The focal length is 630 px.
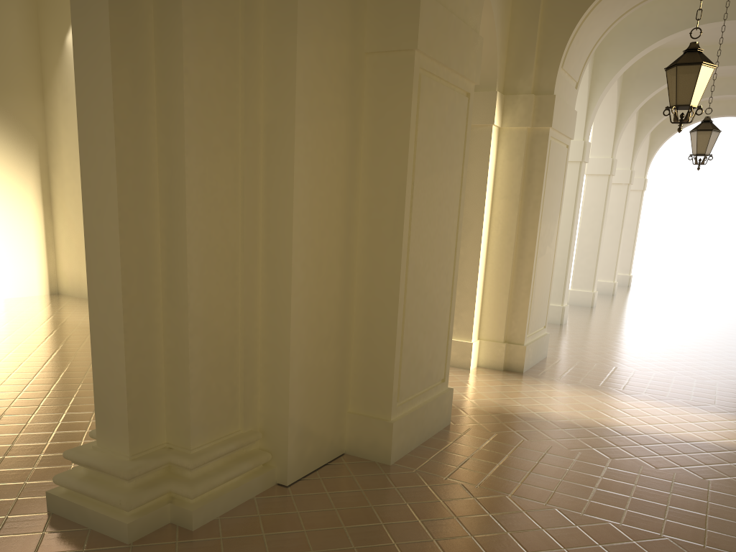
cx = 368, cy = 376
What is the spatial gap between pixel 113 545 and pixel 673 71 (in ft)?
23.0

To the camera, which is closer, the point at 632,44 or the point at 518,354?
the point at 518,354

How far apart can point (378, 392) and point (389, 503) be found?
1.15 meters

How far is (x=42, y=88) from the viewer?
1380cm

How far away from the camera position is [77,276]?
47.5 feet

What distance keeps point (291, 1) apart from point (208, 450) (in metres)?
3.28

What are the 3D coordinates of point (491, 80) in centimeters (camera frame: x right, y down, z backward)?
(173, -412, -876)

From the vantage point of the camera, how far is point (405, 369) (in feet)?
19.5

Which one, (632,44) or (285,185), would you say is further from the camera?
(632,44)

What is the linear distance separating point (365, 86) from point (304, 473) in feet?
11.0

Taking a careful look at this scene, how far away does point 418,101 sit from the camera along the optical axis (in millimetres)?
5295

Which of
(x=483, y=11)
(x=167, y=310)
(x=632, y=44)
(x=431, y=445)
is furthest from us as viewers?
(x=632, y=44)

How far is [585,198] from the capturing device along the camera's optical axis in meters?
17.3

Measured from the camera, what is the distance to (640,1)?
9.08 meters

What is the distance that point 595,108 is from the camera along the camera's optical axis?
1335 centimetres

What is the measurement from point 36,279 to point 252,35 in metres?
12.0

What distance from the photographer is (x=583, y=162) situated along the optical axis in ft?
45.0

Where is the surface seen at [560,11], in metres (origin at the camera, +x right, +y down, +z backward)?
(2.61, -4.96, -8.55)

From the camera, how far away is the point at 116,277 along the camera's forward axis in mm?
4238

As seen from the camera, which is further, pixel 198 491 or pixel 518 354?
pixel 518 354

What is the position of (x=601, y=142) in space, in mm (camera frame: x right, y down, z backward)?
(6214, -6228, -16770)

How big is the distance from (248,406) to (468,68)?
12.5ft

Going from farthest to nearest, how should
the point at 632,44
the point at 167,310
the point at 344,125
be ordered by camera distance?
the point at 632,44 → the point at 344,125 → the point at 167,310
